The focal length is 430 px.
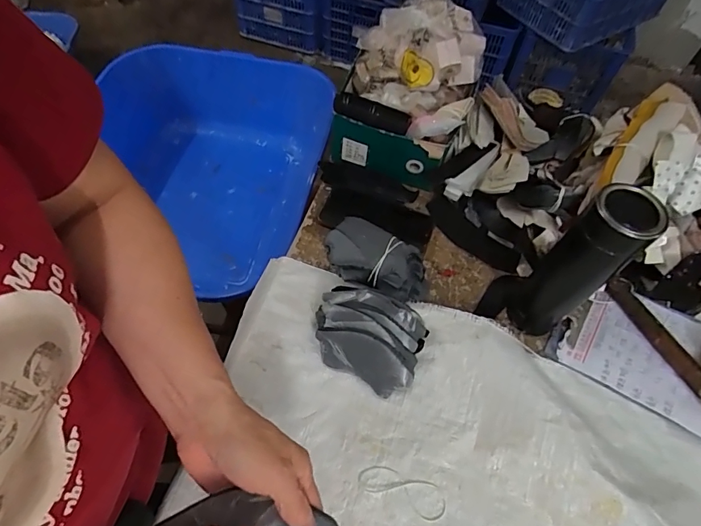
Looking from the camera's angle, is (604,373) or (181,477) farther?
(604,373)

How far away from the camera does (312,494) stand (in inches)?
12.44

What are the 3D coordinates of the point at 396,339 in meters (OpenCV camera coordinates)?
(0.055, 0.091, 0.503)

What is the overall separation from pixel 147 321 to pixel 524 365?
1.342 ft

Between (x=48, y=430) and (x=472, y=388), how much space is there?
0.424m

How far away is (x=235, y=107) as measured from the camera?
1.041 meters

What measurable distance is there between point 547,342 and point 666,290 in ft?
0.583

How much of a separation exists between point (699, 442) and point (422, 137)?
50.7 centimetres

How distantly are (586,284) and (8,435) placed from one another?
1.639ft

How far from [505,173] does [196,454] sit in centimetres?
56.3

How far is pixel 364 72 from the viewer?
66.7 cm

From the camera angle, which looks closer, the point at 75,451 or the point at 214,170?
the point at 75,451

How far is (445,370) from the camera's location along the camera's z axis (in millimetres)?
519

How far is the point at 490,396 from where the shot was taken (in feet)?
1.647

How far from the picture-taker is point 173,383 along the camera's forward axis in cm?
28.9

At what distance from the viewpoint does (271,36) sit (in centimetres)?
193.5

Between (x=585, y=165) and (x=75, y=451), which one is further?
(x=585, y=165)

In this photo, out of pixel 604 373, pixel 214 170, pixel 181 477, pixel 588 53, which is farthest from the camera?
pixel 588 53

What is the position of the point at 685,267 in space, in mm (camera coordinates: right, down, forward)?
(425, 6, 542)

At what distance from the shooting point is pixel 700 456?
0.485 metres

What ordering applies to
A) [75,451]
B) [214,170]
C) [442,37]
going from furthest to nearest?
[214,170] → [442,37] → [75,451]

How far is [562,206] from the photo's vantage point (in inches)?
23.74

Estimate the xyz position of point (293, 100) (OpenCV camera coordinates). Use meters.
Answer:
(-0.128, -0.367, 0.965)
